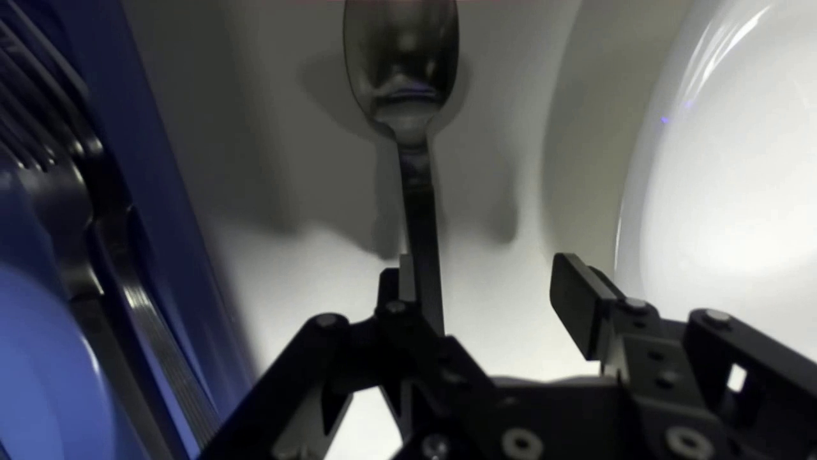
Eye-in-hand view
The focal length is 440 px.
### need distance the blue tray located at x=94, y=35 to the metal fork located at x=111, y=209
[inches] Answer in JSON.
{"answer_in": 2.7}

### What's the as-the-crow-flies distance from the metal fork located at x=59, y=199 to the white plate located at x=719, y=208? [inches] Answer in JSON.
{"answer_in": 10.6}

